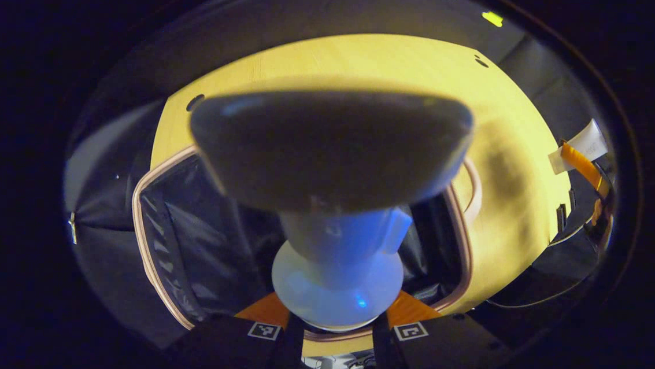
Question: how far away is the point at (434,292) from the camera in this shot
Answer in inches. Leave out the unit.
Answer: 6.7

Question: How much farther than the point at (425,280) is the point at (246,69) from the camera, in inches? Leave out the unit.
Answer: 5.8

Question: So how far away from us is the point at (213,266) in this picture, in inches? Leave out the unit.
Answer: 7.6

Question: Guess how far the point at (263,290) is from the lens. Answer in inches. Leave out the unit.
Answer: 7.2

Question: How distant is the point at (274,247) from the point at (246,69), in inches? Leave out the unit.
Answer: 17.7

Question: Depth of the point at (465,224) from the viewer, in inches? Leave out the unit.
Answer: 6.5

